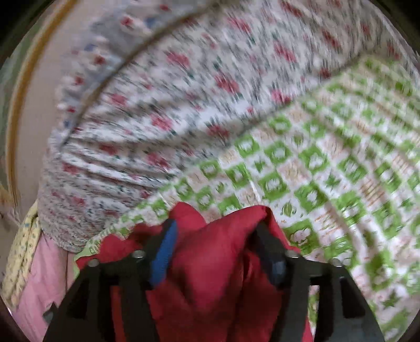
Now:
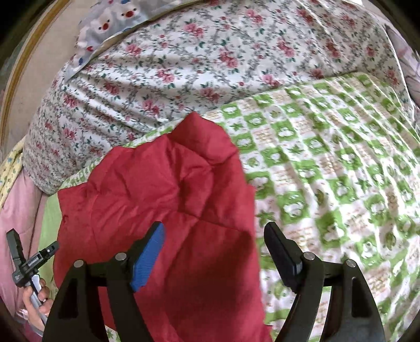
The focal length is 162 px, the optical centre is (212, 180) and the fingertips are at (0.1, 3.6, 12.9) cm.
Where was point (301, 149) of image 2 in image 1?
[337, 178]
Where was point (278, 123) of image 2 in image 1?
[305, 151]
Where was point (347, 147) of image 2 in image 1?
[384, 161]
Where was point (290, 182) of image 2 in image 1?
[335, 227]
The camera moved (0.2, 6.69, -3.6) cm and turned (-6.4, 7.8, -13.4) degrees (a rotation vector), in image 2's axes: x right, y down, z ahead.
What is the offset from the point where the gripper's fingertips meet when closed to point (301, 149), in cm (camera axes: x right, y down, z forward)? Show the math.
Match in image 1: (337, 178)
Lens distortion: too large to triangulate
Depth by eye ≈ 23.8 cm
Right of the camera ≈ 14.7 cm
Down from the camera ≈ -5.2 cm
Offset = (right, down, depth) - fingertips = (14.7, -5.2, 23.8) - (0.1, 3.6, 12.9) = (14.6, -8.8, 10.9) cm
Between the fingers? no
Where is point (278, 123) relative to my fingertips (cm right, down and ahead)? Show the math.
Match in image 1: (305, 151)
Lens distortion: too large to triangulate
Depth by eye ≈ 27.6 cm
Right of the camera ≈ 12.5 cm
Down from the camera ≈ -10.7 cm
Offset = (right, down, depth) - fingertips = (12.5, -10.7, 27.6) - (0.1, 3.6, 12.9) = (12.4, -14.3, 14.7) cm
Between the fingers? no
